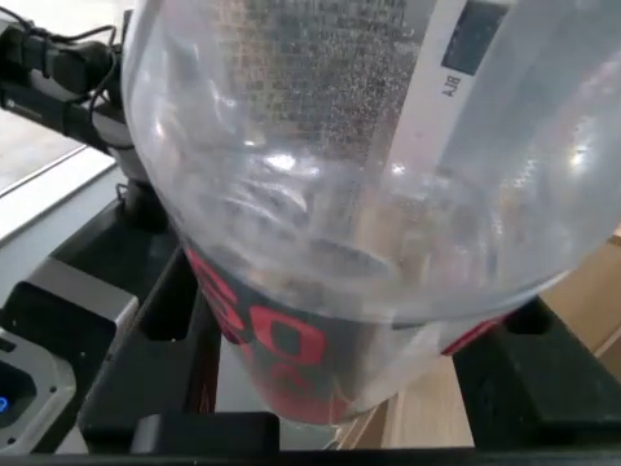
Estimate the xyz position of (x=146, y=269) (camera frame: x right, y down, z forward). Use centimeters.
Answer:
(-23.7, 5.4, 59.9)

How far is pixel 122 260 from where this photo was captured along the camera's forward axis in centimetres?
59.3

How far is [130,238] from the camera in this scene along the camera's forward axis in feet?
2.04

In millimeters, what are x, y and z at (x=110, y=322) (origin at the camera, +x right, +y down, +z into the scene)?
(-254, 115, 523)

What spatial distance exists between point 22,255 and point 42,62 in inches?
46.08

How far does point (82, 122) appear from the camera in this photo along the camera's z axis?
0.57m

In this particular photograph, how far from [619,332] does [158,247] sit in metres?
0.77

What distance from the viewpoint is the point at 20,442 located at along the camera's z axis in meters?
0.41

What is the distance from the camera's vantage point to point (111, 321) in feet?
1.72

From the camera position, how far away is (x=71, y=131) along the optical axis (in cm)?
57.9

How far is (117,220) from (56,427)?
0.990ft

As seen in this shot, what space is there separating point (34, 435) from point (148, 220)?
1.042 ft

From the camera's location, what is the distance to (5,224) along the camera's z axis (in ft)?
4.99

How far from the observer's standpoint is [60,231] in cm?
157.3

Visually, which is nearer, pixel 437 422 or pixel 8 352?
pixel 8 352

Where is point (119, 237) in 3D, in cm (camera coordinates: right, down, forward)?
(-28.6, 0.7, 61.8)

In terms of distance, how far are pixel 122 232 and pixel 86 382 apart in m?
0.23

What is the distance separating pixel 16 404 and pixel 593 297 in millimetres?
843

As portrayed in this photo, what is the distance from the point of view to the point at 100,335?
513mm
